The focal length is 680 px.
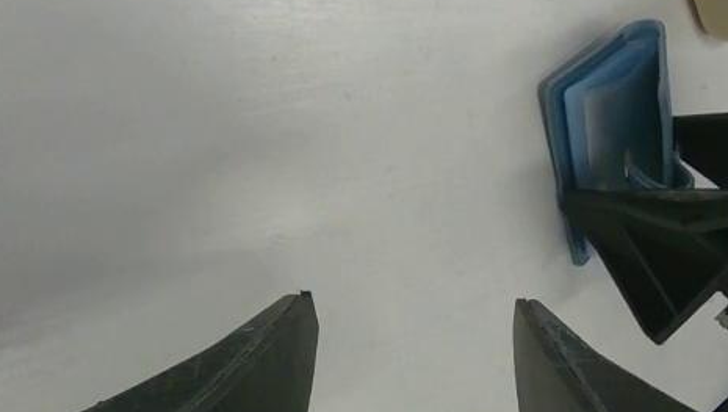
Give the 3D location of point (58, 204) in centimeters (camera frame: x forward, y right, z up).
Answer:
(17.9, -7.6, 0.0)

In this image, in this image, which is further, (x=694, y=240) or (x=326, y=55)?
(x=694, y=240)

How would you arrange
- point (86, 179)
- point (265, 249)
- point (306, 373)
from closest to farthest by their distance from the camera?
point (306, 373) → point (86, 179) → point (265, 249)

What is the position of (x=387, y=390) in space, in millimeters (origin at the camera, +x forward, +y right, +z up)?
(268, 10, -73)

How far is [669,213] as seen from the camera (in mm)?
263

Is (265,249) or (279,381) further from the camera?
(265,249)

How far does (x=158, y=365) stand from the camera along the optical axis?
203 millimetres

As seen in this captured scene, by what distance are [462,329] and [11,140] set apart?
0.187 meters

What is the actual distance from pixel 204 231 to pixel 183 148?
2.5cm

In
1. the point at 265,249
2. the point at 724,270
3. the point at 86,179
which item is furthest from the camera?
the point at 724,270

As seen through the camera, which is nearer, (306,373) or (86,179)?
(306,373)

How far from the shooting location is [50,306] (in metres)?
0.181

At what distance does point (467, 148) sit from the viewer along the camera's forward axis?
273 mm

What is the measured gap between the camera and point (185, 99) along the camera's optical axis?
195 millimetres

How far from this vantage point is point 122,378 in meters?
0.197

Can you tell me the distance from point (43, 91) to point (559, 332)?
0.439ft

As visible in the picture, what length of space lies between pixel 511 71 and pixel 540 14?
0.101 feet

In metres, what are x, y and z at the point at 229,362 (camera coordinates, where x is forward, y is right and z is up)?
(0.104, -0.020, -0.024)

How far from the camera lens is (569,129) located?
0.298 m

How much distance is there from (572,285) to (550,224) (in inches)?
1.73

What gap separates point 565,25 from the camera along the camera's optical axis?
303 millimetres

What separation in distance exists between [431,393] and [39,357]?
15.8 centimetres

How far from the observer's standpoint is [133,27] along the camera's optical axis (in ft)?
0.600
